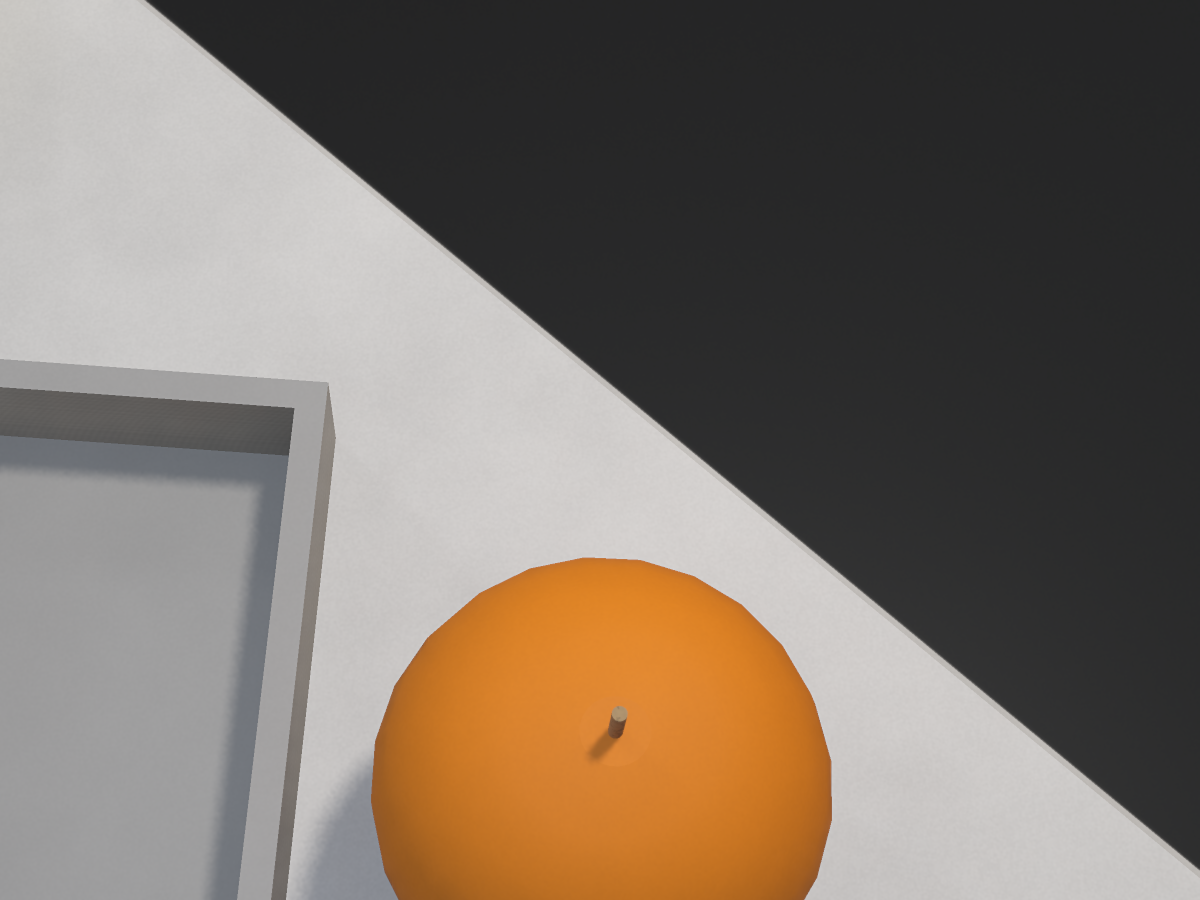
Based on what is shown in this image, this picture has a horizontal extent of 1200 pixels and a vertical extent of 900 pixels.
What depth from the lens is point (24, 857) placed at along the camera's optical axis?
0.40 metres

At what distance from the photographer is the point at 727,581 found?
1.434 ft

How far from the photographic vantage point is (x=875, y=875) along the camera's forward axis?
41.5 centimetres

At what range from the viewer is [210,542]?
43.0 centimetres

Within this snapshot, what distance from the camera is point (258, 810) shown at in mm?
386

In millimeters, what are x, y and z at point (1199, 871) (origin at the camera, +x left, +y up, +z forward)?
(-117, -82, 421)

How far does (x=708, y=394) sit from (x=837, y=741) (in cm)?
98.3

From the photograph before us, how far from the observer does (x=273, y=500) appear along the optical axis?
1.426 feet

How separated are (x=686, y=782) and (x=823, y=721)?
8.7 centimetres

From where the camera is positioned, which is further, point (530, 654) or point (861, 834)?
point (861, 834)

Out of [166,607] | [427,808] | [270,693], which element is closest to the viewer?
[427,808]

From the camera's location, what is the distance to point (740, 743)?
35.1cm

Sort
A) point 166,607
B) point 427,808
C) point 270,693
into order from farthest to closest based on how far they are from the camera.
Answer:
point 166,607 > point 270,693 > point 427,808

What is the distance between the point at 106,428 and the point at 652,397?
0.98 meters

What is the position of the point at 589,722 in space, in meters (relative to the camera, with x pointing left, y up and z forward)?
(0.002, -0.044, 0.347)

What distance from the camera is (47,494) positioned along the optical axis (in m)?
0.43

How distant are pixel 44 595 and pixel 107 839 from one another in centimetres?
5.1

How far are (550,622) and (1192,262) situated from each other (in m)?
1.19

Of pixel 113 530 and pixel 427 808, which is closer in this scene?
pixel 427 808

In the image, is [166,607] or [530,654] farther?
[166,607]

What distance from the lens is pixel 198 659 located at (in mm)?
421

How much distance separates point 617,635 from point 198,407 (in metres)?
0.11

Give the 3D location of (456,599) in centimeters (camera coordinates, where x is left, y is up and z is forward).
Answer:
(2.9, -3.0, 43.2)
